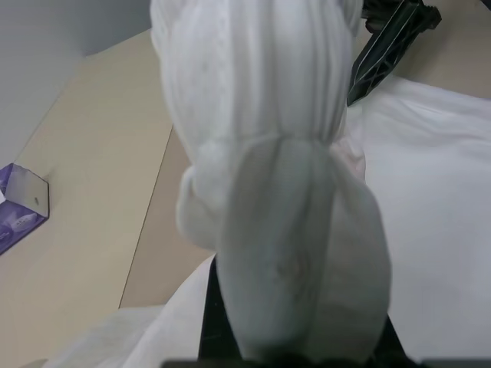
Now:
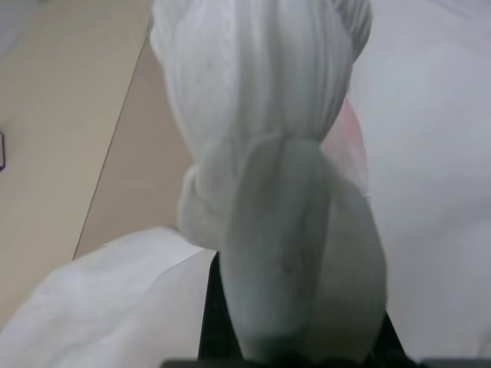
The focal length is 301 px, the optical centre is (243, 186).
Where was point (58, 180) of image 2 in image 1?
[102, 232]
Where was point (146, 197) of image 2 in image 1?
[189, 256]
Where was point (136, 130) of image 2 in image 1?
[178, 185]
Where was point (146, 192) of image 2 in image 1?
[189, 251]
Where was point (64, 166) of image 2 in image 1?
[107, 218]
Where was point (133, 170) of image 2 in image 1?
[176, 227]
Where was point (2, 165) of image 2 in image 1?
[47, 215]
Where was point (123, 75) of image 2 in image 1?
[163, 128]
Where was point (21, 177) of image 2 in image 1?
[67, 227]
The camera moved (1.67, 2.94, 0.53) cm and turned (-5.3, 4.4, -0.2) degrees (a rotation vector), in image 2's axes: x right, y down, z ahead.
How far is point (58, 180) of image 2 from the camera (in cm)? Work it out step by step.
Match in image 1: (102, 232)
Lens distortion: small
Without the rotation = (102, 232) rotated by (5.3, -4.4, 0.2) degrees = (74, 205)
Disparity in y = 205 − 180 = 25 px
Pixels from centre = 205 − 186 = 19 px
Depth = (focal length × move down − pixels from centre × move ahead) / disparity = (301 × 2.94 − 19 × 0.53) / 25 = (884.94 − 10.07) / 25 = 874.87 / 25 = 35.0 cm
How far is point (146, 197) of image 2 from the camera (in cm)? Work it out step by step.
Match in image 1: (189, 256)
Lens distortion: small
Without the rotation = (189, 256) rotated by (5.3, -4.4, 0.2) degrees = (166, 228)
Disparity in y = 228 − 197 = 31 px
Pixels from centre = 228 − 186 = 42 px
Depth = (focal length × move down − pixels from centre × move ahead) / disparity = (301 × 2.94 − 42 × 0.53) / 31 = (884.94 − 22.26) / 31 = 862.68 / 31 = 27.8 cm
